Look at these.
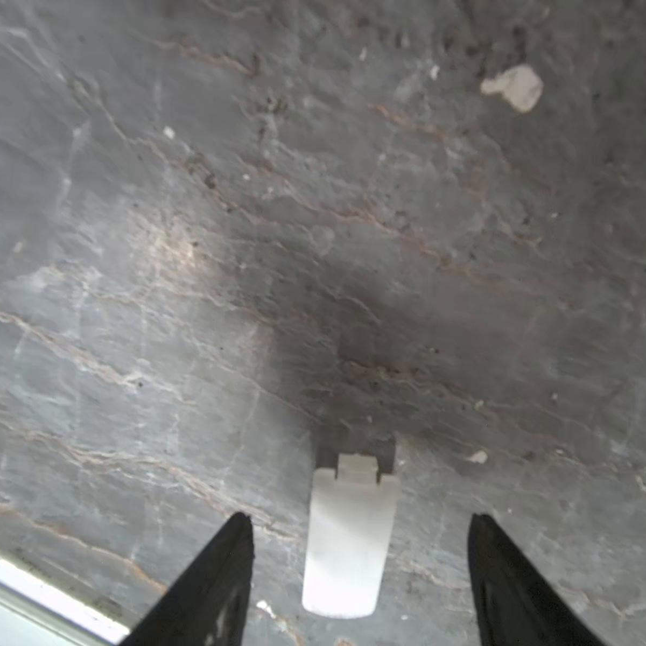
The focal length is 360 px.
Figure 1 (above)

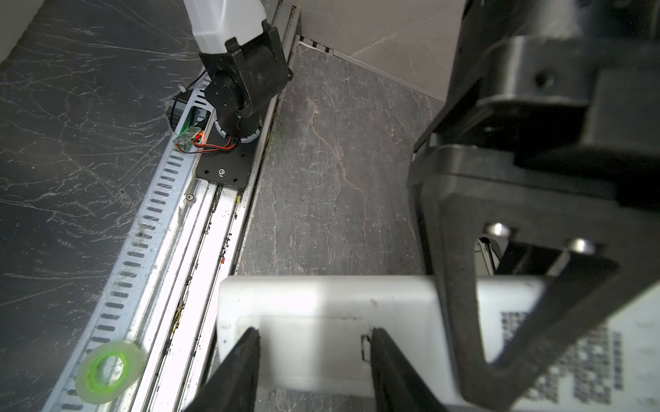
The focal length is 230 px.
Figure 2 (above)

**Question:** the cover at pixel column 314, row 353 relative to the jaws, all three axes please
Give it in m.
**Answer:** right by 0.000 m / down by 0.010 m / forward by 0.001 m

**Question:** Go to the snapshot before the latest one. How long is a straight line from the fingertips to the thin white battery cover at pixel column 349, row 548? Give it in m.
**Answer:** approx. 0.017 m

